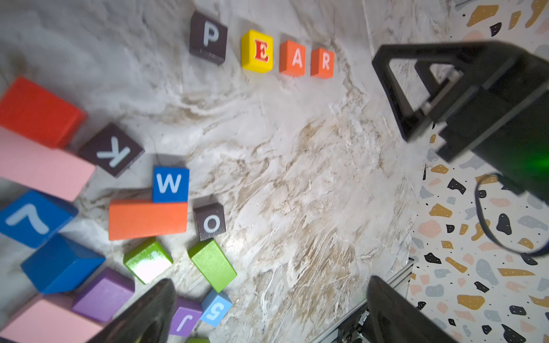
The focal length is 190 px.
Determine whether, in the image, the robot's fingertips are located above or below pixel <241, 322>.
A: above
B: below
A
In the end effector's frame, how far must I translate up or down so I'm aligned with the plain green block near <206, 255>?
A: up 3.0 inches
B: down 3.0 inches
B
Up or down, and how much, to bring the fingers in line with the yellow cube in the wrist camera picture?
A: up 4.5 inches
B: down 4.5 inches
A
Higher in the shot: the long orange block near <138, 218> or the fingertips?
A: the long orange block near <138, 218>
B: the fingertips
A
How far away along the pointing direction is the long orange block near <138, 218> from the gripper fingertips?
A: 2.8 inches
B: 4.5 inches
A
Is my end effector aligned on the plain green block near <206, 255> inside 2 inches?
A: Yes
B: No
B
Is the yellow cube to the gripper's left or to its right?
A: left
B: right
A
